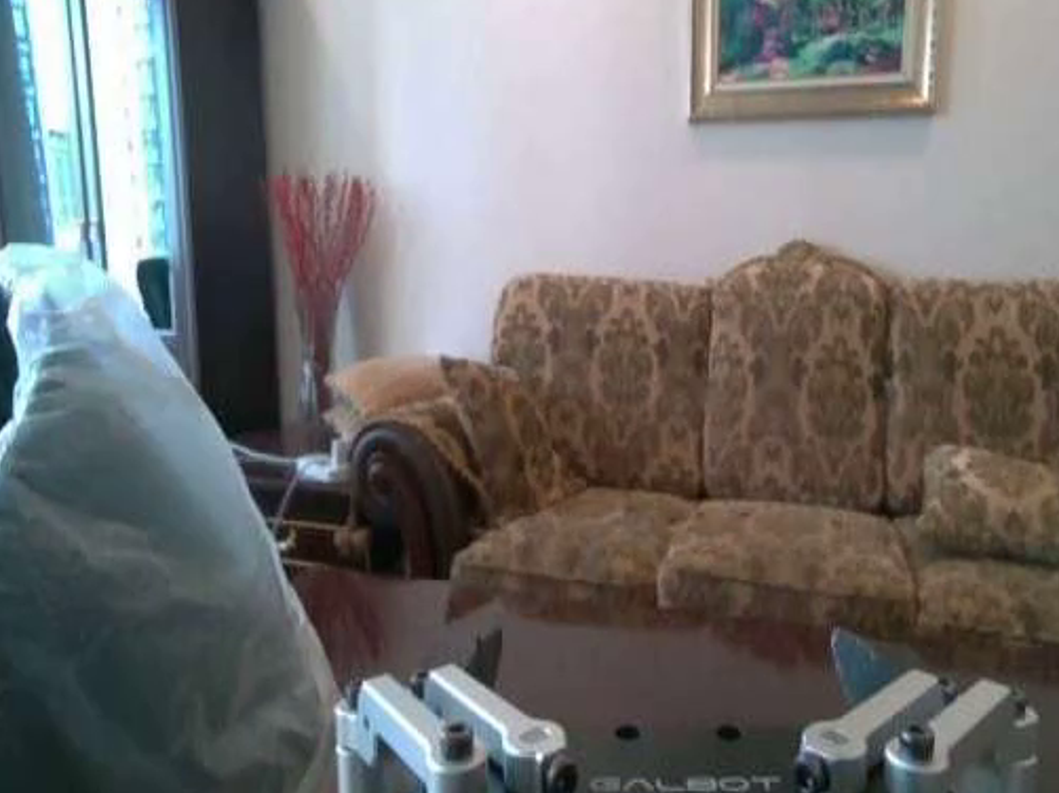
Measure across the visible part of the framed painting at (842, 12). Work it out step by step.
Real size ≈ 77.0 cm
Edges: (695, 12), (935, 12)
Size in the image = 935 - 695 = 240 px
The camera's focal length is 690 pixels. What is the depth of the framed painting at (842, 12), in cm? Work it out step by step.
Distance from the camera = focal length · real size / size in the image = 690 · 77.0 / 240 = 221.4 cm
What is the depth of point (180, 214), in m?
2.51
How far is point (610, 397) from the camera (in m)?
2.22
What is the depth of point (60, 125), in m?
2.67
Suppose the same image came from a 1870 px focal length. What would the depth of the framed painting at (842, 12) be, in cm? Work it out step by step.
Distance from the camera = focal length · real size / size in the image = 1870 · 77.0 / 240 = 600.0 cm
